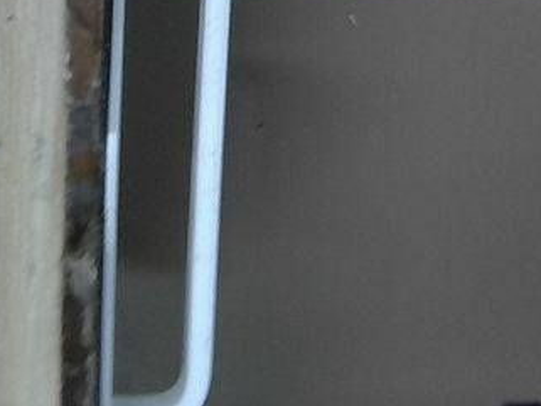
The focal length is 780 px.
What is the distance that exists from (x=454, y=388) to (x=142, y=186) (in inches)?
6.72

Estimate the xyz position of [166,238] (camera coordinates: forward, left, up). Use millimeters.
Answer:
(358, 48, -16)

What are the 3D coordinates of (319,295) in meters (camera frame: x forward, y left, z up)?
(0.365, -0.022, -0.042)

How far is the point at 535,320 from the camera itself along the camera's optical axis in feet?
1.217

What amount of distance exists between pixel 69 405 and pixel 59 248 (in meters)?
0.040

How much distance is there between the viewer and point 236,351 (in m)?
0.370

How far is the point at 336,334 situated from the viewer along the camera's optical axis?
0.369 metres

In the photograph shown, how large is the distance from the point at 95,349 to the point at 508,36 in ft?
0.766

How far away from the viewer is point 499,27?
0.343m

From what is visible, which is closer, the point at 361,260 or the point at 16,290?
the point at 16,290

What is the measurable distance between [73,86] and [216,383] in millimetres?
221

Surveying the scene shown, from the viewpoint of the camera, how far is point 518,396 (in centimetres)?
37.8

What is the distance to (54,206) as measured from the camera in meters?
0.212

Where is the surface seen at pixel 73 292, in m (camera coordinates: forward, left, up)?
(0.192, 0.049, -0.022)

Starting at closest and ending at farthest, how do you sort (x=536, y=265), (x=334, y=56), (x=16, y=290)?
(x=16, y=290)
(x=334, y=56)
(x=536, y=265)

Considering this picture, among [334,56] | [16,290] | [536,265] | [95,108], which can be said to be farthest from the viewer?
[536,265]

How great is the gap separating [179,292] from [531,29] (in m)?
0.194

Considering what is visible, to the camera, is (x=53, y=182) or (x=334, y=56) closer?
(x=53, y=182)

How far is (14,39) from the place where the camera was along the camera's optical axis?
237 millimetres

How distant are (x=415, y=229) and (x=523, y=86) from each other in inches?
3.07

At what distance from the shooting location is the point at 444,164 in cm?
35.5

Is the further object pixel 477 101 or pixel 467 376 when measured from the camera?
pixel 467 376

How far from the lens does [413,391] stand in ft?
1.235
